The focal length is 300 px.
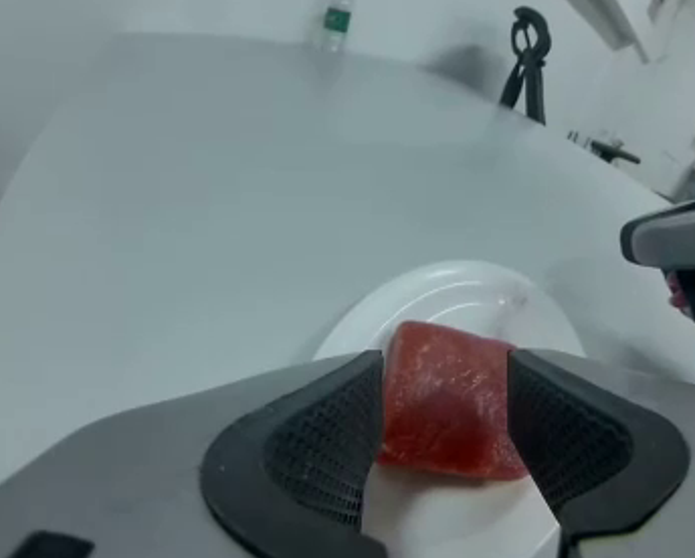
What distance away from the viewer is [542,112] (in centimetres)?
70.7

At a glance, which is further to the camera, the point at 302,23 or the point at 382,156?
the point at 302,23

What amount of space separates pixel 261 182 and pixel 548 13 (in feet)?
5.429

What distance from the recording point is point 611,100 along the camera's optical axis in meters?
1.729

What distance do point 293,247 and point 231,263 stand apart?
3.7 centimetres

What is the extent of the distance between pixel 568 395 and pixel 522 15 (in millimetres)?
1131

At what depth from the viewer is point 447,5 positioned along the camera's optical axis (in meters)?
0.744

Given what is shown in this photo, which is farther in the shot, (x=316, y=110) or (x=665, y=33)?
(x=665, y=33)

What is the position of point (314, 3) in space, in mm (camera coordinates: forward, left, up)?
(634, 141, 718)

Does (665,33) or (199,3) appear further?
(665,33)

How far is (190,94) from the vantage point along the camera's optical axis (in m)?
0.320

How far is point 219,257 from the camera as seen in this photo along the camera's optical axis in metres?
0.174

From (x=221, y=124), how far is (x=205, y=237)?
0.549 feet

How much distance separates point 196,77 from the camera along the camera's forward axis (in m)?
0.363

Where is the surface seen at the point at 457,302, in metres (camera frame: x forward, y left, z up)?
(0.169, -0.062, -0.015)

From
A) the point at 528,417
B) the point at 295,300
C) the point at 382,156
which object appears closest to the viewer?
the point at 528,417

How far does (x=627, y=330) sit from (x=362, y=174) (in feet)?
0.845

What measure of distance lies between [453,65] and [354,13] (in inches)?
19.41

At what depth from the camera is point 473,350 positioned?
0.394 ft

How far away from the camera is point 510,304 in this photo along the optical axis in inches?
6.74

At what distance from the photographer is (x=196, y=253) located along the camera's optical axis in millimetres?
173

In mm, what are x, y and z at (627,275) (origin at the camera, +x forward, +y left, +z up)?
(221, -267, -12)

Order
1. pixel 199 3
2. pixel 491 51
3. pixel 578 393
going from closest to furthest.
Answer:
pixel 578 393 < pixel 199 3 < pixel 491 51
